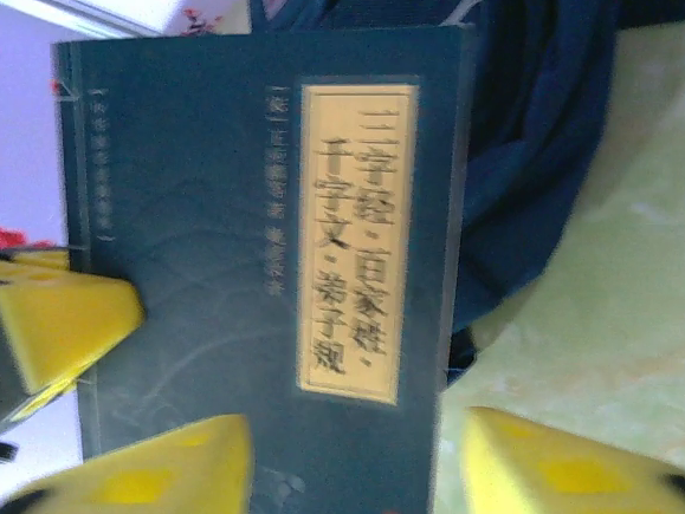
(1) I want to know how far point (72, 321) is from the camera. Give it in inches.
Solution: 5.6 in
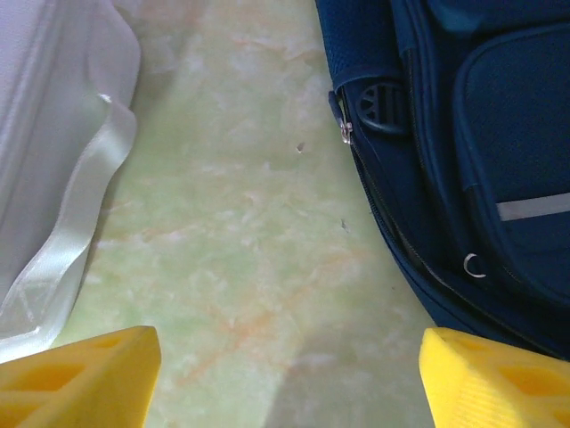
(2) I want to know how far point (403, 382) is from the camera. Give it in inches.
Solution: 8.6 in
